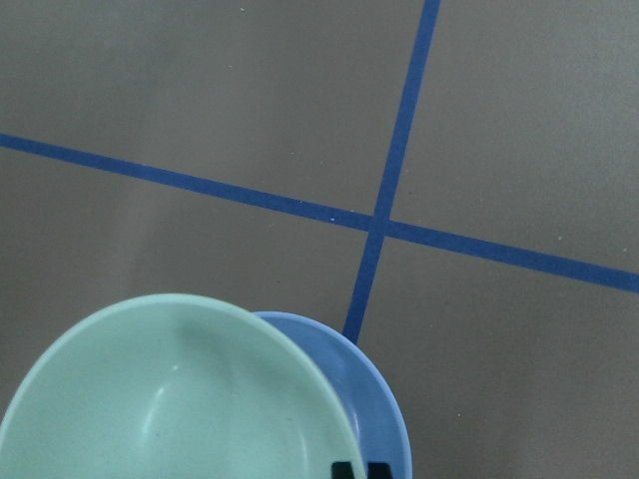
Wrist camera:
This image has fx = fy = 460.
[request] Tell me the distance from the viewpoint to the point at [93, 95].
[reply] The depth is 34.5 cm.
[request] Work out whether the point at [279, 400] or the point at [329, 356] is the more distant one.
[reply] My answer is the point at [329, 356].
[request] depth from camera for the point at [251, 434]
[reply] Depth: 19.7 cm.
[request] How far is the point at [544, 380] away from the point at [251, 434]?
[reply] That's roughly 15.7 cm.
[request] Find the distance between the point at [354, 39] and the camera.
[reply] Depth: 30.2 cm.
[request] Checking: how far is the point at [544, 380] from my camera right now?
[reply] About 24.5 cm.
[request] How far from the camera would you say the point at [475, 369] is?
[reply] That's 25.4 cm.
